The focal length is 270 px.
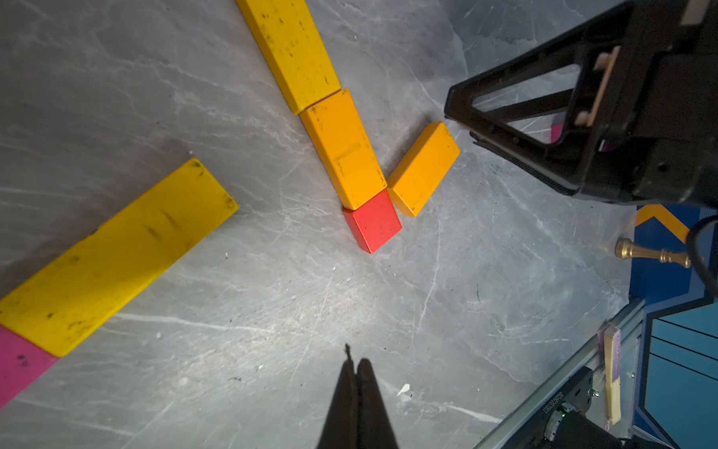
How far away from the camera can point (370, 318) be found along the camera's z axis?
0.661ft

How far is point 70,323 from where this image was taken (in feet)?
0.36

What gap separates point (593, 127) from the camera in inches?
4.46

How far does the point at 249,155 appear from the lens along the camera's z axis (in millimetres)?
146

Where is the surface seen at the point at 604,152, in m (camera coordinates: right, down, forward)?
(0.112, -0.031, 0.121)

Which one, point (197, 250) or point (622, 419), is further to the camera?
point (622, 419)

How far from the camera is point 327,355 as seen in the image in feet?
0.61

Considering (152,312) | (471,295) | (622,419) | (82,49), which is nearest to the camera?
(82,49)

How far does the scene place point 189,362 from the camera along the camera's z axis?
0.15m

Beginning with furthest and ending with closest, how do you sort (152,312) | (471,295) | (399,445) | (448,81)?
(471,295)
(448,81)
(152,312)
(399,445)

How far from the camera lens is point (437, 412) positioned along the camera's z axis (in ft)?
0.84

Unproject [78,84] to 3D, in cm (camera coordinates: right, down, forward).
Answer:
(-11.8, -5.5, 11.1)

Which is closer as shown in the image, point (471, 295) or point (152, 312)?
point (152, 312)

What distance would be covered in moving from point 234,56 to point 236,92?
16 mm

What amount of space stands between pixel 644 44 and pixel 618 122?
0.091 ft

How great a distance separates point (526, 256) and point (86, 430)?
358 millimetres

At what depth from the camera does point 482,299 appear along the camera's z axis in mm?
264

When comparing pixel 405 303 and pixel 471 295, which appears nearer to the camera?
pixel 405 303

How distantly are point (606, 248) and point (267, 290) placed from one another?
0.47 metres

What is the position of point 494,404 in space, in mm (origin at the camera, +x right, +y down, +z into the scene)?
(152, 189, 301)

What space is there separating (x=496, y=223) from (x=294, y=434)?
0.23 m

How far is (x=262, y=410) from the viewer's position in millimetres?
171

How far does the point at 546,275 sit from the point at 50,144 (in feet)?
1.36
